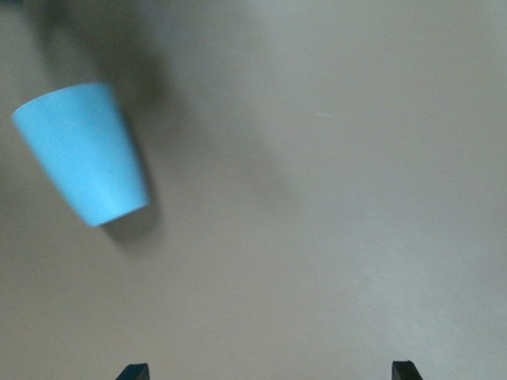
Set the gripper width for the light-blue cup: how wide is it in centimeters? Answer in JSON.
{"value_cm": 7.3}
How long is the light-blue cup physically in centimeters? Answer in JSON.
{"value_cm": 10.7}
How far back from the lens is the light-blue cup in centimeters? Answer in JSON.
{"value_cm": 32.3}
